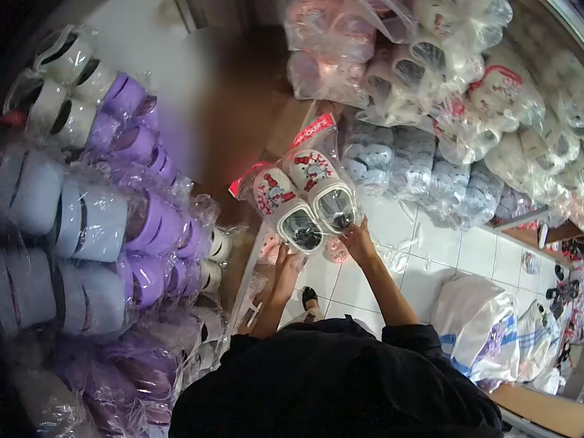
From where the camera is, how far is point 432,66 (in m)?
0.347

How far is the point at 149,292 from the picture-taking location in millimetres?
248

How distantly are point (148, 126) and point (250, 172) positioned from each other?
0.831 ft

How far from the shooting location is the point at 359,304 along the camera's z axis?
1173 millimetres

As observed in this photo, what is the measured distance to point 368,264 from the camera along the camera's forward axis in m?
0.453

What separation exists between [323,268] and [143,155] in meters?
1.102

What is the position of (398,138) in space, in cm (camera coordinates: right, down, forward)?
(52.0, -40.1, 97.2)

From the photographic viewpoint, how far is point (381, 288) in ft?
1.369

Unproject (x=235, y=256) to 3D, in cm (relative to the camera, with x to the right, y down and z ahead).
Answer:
(-13.9, 9.0, 53.6)

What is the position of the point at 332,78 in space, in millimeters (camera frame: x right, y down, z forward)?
(103, -383, 518)

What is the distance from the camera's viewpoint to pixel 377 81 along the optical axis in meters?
0.486

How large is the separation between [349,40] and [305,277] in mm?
1162

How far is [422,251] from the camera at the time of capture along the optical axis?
3.997 ft

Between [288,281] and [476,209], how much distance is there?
106.0 centimetres

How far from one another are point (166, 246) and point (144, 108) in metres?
0.310

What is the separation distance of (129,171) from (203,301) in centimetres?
31.1

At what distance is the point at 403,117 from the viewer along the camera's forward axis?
55.8cm

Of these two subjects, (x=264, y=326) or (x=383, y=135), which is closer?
(x=264, y=326)

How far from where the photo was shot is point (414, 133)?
3.052ft
